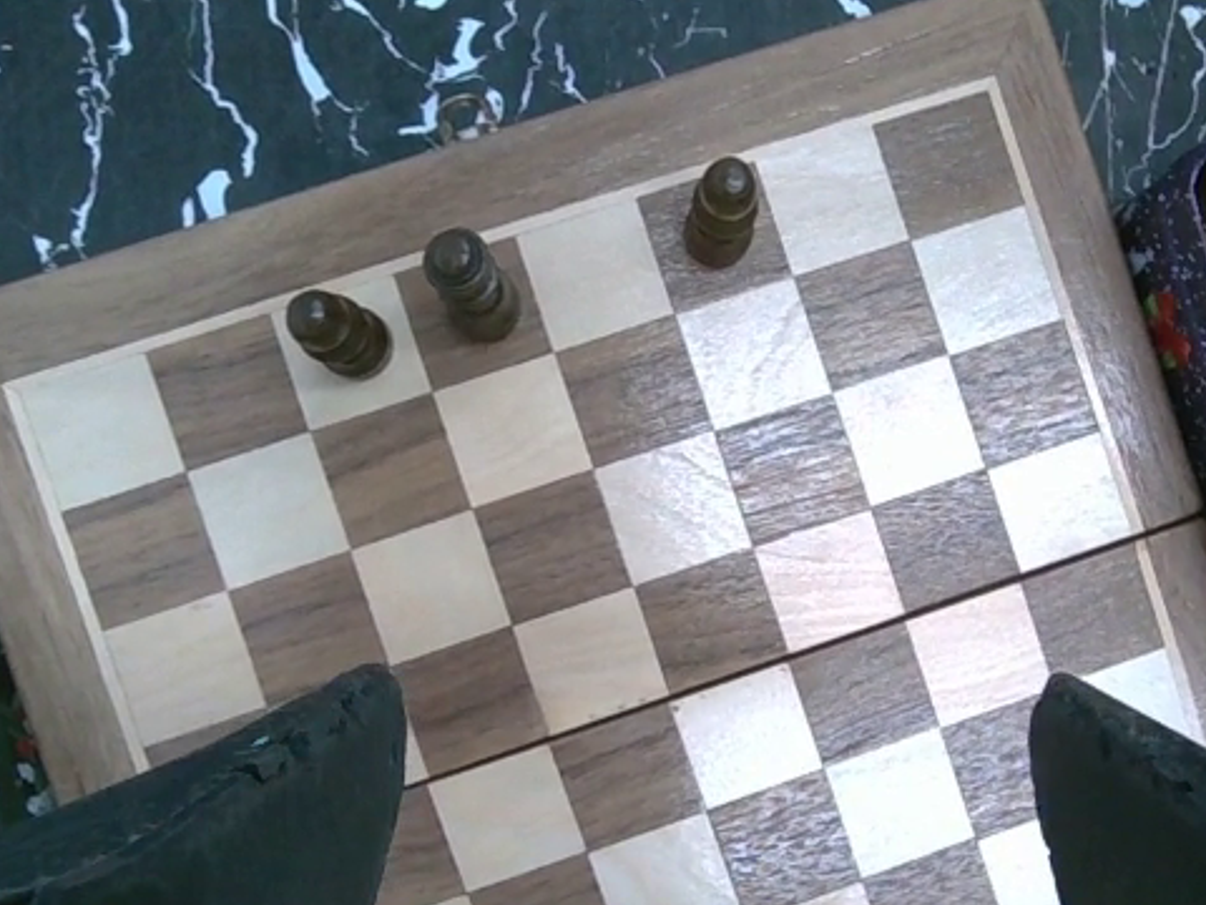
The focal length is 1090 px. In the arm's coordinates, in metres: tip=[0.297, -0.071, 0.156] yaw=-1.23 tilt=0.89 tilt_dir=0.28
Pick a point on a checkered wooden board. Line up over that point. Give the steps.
Checkered wooden board: pixel (770, 448)
Spot straight below the gripper: (682, 642)
Error right in the picture ≈ 0.021 m
Error up in the picture ≈ 0.047 m
Picture right, in the arm's axes = (cos(yaw), sin(yaw)) = (cos(-1.23), sin(-1.23)) = (0.334, -0.942)
Picture up, in the arm's axes = (-sin(yaw), cos(yaw)) = (0.942, 0.334)
Move = error right × picture right + error up × picture up = 0.021 × (0.334, -0.942) + 0.047 × (0.942, 0.334) = (0.051, -0.004) m
New position = tip + move = (0.297, -0.071) + (0.051, -0.004) = (0.348, -0.075) m
Distance to move = √(0.051² + (-0.004)²) = 0.051 m
Lined up already (within 0.02 m)? 0.051 ≥ 0.02, so no
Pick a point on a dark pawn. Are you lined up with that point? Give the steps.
Dark pawn: pixel (481, 297)
Spot straight below the gripper: (682, 642)
Error right in the picture ≈ -0.044 m
Error up in the picture ≈ 0.075 m
Picture right, in the arm's axes = (cos(yaw), sin(yaw)) = (cos(-1.23), sin(-1.23)) = (0.334, -0.942)
Picture up, in the arm's axes = (-sin(yaw), cos(yaw)) = (0.942, 0.334)
Move = error right × picture right + error up × picture up = -0.044 × (0.334, -0.942) + 0.075 × (0.942, 0.334) = (0.056, 0.066) m
New position = tip + move = (0.297, -0.071) + (0.056, 0.066) = (0.353, -0.005) m
Distance to move = √(0.056² + 0.066²) = 0.087 m
Lined up (within 0.02 m)? 0.087 ≥ 0.02, so no
